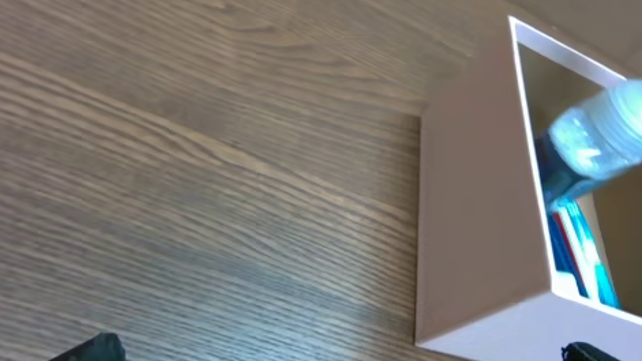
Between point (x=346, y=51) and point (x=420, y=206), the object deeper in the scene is point (x=346, y=51).
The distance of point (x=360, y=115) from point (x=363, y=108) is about 1 centimeter.
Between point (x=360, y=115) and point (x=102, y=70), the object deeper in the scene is point (x=360, y=115).
